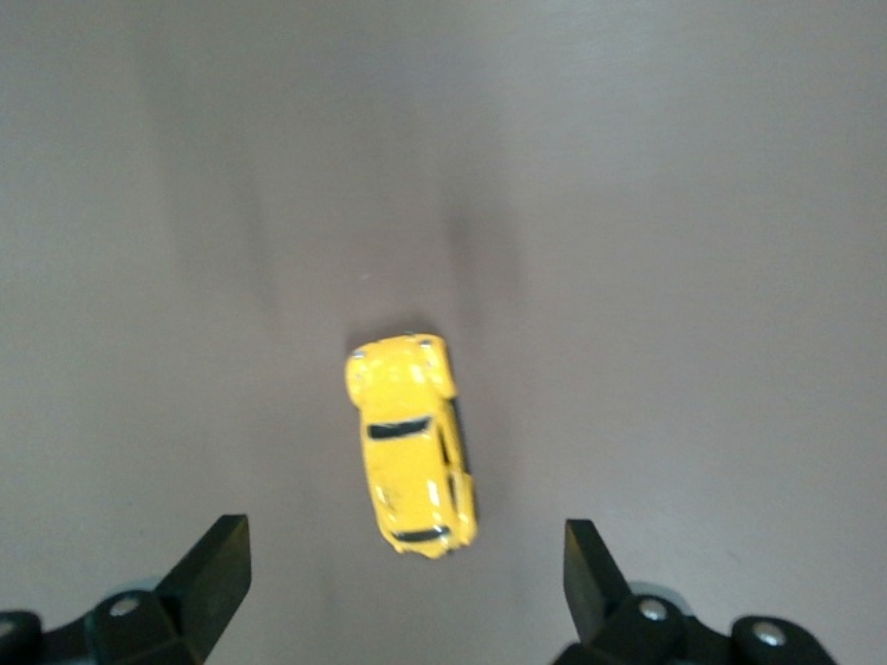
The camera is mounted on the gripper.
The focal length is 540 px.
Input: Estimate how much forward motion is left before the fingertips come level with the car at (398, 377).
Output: 7.3 centimetres
